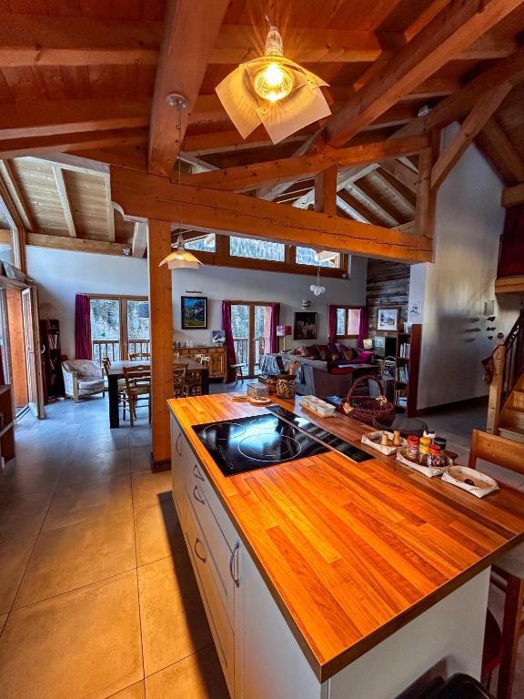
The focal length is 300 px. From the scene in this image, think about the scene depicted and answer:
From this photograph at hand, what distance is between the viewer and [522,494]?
44.3 inches

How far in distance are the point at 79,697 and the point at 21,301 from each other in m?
5.19

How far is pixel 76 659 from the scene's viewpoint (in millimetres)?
1371

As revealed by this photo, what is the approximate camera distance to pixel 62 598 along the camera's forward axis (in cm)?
167

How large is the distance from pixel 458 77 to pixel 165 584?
6.15 metres

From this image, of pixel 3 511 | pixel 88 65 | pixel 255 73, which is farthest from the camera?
pixel 3 511

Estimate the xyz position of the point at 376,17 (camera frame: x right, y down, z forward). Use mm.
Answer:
(898, -2609, 2336)

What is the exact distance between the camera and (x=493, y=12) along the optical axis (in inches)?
67.0

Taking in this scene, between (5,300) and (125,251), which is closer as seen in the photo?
(5,300)

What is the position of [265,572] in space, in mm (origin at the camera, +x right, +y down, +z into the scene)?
(8, 568, 755)

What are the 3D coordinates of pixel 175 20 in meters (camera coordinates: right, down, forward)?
(-0.39, -1.46, 1.32)

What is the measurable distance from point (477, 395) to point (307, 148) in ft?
17.6

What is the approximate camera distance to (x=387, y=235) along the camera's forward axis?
4211 mm

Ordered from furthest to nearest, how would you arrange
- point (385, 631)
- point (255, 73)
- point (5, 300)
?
point (5, 300), point (255, 73), point (385, 631)

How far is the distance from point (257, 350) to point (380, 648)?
7.82 metres

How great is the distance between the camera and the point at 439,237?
476cm

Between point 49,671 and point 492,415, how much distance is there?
5016 millimetres

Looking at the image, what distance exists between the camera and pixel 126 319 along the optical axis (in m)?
6.75

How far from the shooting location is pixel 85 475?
293 centimetres

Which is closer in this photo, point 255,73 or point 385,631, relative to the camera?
point 385,631

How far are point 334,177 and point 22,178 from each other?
4658 mm

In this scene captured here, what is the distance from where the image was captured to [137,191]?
8.95 feet

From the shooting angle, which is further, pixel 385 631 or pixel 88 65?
pixel 88 65
